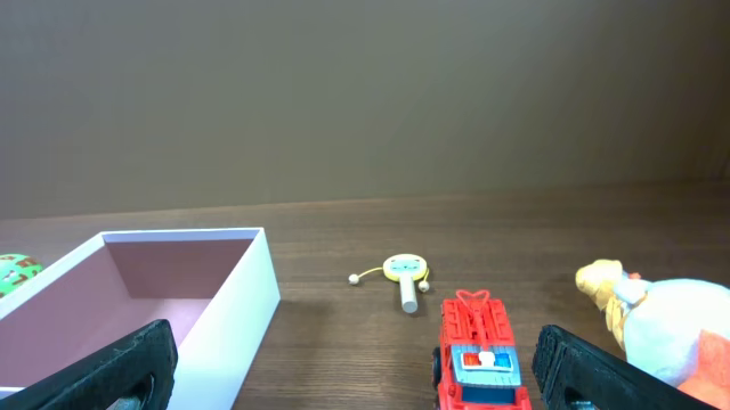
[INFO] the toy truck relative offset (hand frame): 6.8 centimetres to the right; 11.4 centimetres down; 8.3 centimetres forward
